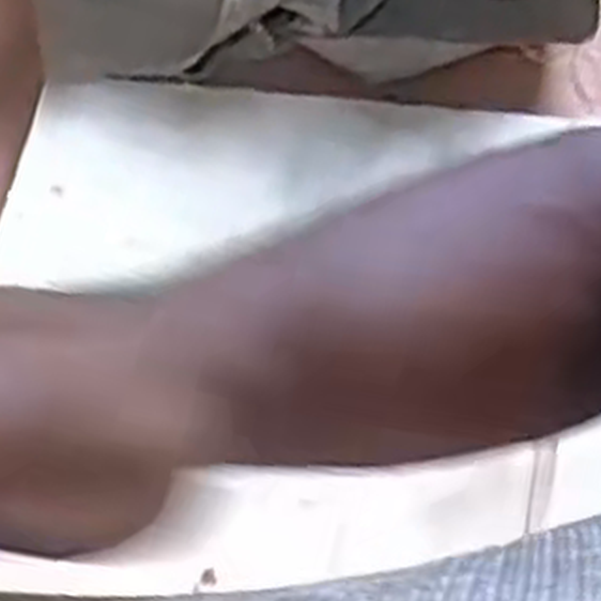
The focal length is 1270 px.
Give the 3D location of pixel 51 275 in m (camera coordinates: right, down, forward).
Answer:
(-0.159, -0.016, 0.842)

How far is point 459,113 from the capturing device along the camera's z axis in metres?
0.847

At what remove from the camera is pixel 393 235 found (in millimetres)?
352

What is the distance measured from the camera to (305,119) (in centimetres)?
87.0

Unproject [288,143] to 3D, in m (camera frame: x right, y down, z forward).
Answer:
(-0.007, -0.105, 0.867)

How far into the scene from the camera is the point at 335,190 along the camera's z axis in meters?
0.853

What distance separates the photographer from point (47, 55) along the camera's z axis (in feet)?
2.917

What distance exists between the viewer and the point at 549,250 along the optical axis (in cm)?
35.7

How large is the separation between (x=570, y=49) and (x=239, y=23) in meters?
0.226

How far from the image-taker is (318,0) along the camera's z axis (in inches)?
34.36

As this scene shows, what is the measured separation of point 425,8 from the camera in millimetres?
891

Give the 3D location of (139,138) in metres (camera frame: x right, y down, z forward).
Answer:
(-0.106, -0.109, 0.876)

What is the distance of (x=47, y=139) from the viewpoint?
0.876m

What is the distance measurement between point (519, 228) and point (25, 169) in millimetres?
570
